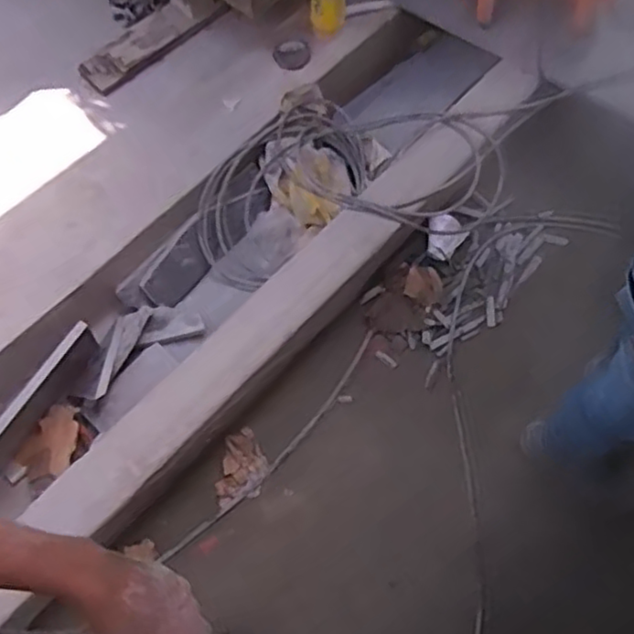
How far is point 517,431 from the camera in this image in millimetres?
1426

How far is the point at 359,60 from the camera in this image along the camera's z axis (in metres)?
1.75

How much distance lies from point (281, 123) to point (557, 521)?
1.14 metres

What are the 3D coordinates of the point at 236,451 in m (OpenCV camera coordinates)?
(-0.179, 0.303, 1.436)

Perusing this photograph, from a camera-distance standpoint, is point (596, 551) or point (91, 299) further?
point (91, 299)

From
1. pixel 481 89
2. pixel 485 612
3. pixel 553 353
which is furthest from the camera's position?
pixel 481 89

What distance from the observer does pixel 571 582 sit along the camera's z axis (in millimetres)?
1321

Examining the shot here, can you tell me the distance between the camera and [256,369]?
1310mm

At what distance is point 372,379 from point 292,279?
317mm

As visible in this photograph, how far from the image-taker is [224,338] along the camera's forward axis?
4.400 ft

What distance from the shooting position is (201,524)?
1.38 meters

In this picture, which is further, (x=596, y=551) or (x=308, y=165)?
(x=308, y=165)

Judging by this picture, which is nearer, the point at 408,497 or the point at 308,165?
the point at 408,497

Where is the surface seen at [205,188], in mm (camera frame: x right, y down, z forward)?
(-267, -304, 1591)

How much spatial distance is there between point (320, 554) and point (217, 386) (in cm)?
42.2

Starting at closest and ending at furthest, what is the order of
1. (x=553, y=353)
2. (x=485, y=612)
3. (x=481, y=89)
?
(x=485, y=612)
(x=553, y=353)
(x=481, y=89)

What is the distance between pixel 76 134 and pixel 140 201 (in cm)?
40.9

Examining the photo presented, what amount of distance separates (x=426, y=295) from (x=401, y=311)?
0.243 ft

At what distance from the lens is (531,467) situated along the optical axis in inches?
54.24

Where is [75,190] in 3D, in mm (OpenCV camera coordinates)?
(-559, -288, 1547)

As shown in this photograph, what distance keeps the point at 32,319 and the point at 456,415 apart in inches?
37.92

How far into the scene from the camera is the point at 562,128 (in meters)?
1.69

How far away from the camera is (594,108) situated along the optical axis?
166.1 centimetres
